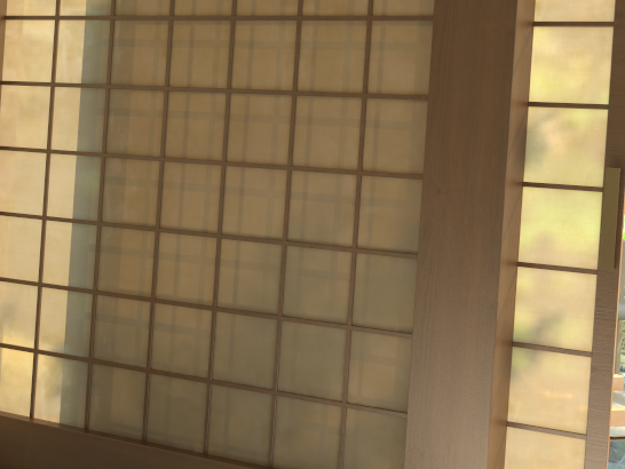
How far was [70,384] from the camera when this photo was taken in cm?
382

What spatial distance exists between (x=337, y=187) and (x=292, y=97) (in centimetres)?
34

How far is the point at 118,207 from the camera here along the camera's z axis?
3.70m

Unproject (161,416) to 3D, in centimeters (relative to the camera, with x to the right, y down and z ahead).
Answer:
(-53, 64, 364)

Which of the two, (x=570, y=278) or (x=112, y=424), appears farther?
(x=112, y=424)

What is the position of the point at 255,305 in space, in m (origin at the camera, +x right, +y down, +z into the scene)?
(-0.19, 0.24, 3.45)

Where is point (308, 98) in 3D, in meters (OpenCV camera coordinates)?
(-0.01, -0.45, 3.34)

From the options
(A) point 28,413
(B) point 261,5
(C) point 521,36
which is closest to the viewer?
(C) point 521,36

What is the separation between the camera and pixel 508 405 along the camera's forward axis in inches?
125

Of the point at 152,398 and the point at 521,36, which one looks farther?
the point at 152,398

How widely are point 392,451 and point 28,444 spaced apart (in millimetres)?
1435

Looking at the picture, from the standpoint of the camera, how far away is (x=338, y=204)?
10.8 feet

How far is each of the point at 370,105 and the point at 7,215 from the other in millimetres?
1546

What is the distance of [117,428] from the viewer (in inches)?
147

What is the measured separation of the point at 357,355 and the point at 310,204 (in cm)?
51

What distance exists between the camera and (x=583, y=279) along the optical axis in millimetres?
3063

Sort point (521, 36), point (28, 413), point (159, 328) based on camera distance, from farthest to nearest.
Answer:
point (28, 413)
point (159, 328)
point (521, 36)

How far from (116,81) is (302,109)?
77 centimetres

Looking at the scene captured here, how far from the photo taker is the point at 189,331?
358 centimetres

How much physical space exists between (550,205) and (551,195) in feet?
0.10

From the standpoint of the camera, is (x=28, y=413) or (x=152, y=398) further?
(x=28, y=413)

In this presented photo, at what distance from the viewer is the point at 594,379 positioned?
3050 millimetres

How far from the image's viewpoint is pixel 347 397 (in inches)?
130
